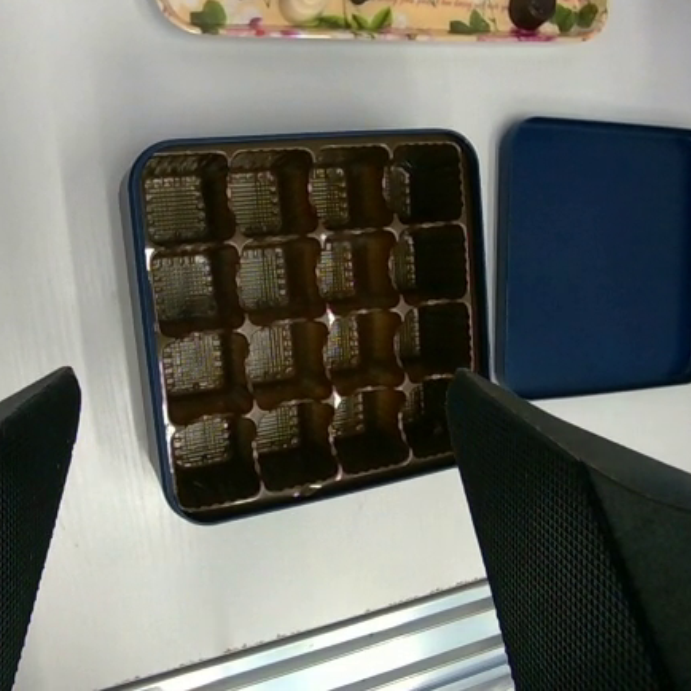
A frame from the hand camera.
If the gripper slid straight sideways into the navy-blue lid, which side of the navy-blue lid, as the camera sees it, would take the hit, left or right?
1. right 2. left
2. left
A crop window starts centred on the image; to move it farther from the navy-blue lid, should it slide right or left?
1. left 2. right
1. left
